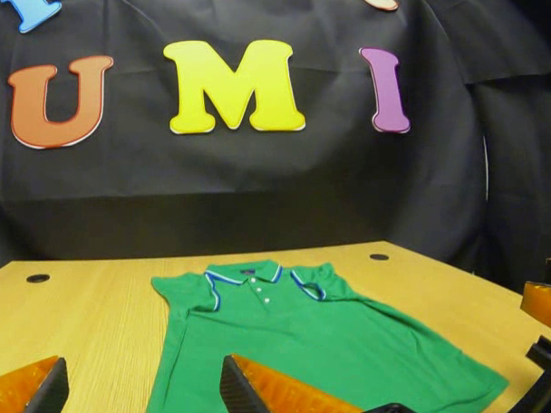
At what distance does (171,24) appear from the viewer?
60.7 centimetres

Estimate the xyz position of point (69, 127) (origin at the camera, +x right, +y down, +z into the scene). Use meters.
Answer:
(-0.479, -0.236, 0.551)

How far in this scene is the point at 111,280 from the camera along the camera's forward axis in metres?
0.48

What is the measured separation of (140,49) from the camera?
0.60m

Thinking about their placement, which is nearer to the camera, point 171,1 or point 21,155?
point 21,155

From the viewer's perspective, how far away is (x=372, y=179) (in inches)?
31.85

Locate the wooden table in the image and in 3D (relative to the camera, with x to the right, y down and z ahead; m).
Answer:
(53,315), at (-0.324, 0.197, 0.316)

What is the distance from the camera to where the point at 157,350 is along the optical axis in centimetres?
29.6

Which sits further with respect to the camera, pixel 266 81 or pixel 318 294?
pixel 266 81

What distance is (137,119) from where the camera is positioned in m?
0.61

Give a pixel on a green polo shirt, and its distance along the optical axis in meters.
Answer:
[306,351], 0.325 meters

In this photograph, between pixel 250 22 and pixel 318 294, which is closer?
pixel 318 294

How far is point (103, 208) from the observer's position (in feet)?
1.92

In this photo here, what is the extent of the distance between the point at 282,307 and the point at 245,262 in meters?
0.23

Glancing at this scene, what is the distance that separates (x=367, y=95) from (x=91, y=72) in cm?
76.1

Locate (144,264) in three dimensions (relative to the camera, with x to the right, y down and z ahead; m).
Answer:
(-0.285, 0.148, 0.584)

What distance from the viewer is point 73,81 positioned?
1.792 ft

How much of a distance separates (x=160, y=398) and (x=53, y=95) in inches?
30.58

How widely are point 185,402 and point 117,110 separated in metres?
0.68
